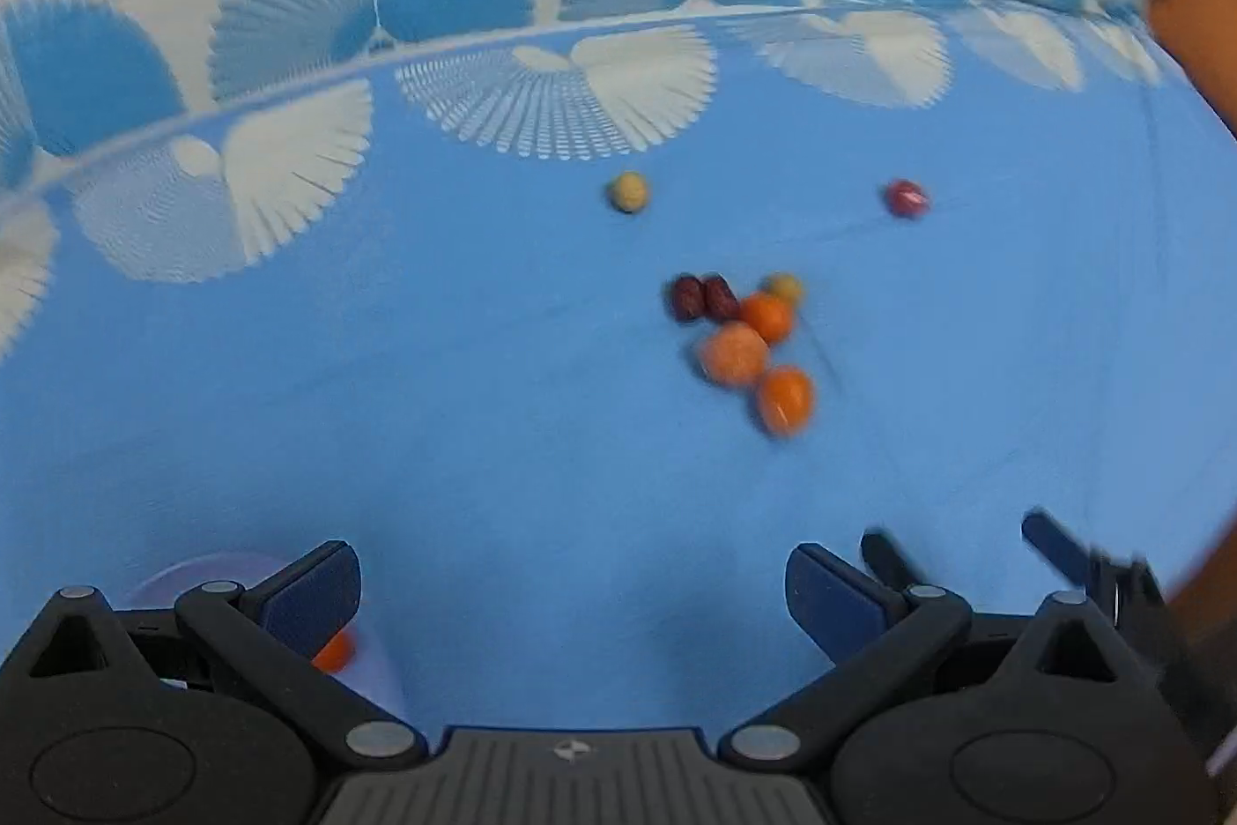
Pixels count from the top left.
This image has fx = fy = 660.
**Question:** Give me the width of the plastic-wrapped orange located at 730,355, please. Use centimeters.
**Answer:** 4.1

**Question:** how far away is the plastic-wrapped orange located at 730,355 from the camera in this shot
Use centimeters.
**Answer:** 39.5

